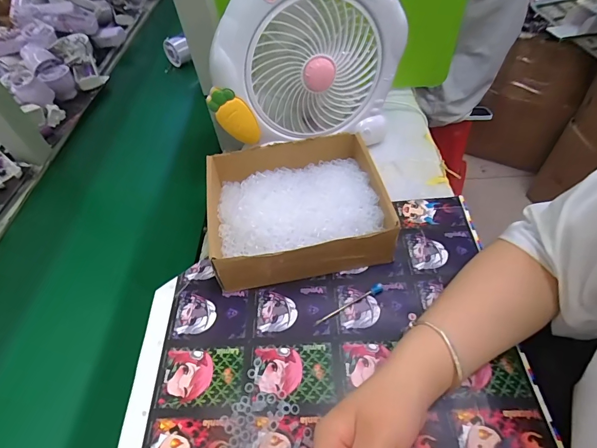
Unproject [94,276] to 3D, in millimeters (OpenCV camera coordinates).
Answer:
(-385, 98, 690)

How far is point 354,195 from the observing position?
43.8 cm

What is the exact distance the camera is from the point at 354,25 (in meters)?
0.515

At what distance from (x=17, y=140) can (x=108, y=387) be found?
0.466 m

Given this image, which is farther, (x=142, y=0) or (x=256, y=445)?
(x=142, y=0)

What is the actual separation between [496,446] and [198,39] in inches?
21.26

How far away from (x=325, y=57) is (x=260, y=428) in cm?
41.7

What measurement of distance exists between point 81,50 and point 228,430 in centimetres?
78.0

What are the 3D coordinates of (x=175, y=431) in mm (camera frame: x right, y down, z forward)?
(-115, 193, 347)

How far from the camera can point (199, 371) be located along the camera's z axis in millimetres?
380

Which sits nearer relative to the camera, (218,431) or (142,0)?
(218,431)

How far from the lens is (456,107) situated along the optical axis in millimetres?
953

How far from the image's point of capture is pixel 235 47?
16.80 inches

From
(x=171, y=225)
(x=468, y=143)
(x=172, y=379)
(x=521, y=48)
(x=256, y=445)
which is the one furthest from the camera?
(x=468, y=143)

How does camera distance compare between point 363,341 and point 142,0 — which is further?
point 142,0

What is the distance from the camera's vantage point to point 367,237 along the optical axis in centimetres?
39.2

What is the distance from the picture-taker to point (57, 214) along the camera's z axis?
63.6cm

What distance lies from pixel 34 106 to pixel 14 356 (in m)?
0.429

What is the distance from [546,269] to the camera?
35.2cm

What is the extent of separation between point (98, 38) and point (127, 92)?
0.517 ft

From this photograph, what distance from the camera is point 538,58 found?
119.0 cm

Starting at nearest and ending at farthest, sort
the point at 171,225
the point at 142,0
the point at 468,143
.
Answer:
1. the point at 171,225
2. the point at 142,0
3. the point at 468,143

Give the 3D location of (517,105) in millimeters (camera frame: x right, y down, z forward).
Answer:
(726, -393, 1210)
